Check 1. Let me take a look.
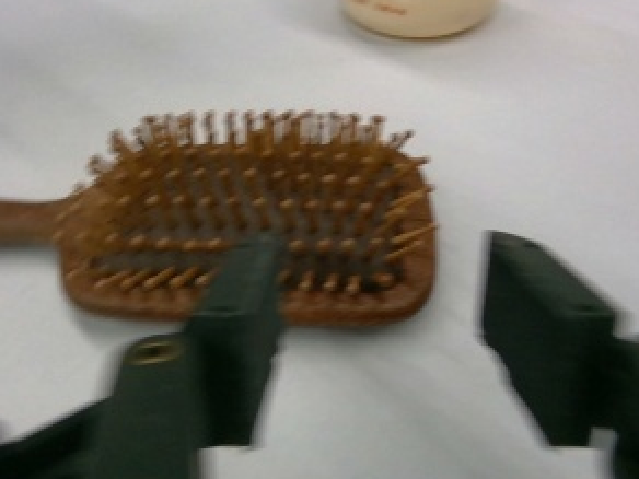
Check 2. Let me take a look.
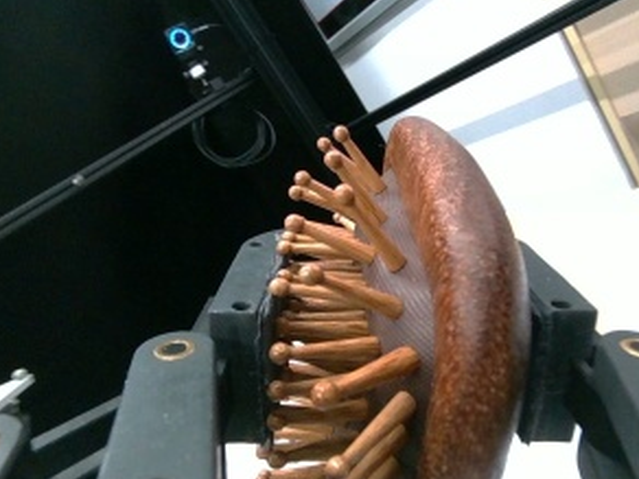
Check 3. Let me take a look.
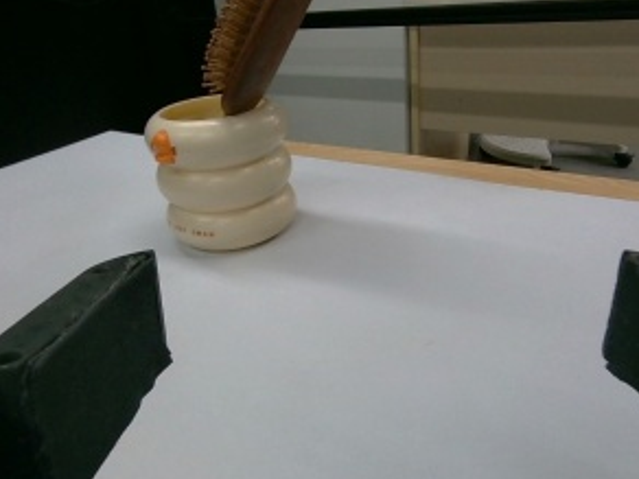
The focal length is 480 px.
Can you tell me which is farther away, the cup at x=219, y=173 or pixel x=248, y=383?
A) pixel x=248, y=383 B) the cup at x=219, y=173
B
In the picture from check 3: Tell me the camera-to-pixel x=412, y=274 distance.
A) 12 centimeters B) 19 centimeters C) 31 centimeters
C
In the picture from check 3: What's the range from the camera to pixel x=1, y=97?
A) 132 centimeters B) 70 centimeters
A
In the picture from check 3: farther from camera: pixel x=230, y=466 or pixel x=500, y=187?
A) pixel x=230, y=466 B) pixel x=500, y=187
B
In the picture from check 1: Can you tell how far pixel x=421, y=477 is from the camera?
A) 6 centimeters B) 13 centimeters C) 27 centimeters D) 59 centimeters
B
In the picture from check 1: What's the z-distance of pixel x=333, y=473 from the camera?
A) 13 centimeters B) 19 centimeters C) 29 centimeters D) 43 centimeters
A
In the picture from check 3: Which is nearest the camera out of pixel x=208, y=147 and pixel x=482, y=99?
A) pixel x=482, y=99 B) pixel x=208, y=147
B
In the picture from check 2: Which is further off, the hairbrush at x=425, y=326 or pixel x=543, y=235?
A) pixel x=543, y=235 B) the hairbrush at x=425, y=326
A
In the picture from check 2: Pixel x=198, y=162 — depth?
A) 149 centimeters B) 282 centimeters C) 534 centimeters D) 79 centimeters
A
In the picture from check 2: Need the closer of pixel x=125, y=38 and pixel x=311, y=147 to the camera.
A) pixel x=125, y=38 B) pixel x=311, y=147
A
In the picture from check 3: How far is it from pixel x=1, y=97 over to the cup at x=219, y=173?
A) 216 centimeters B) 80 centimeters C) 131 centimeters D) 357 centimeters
C
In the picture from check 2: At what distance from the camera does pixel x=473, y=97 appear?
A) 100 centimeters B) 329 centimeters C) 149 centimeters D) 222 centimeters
C
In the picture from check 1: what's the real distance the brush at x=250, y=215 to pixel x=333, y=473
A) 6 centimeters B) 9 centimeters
B
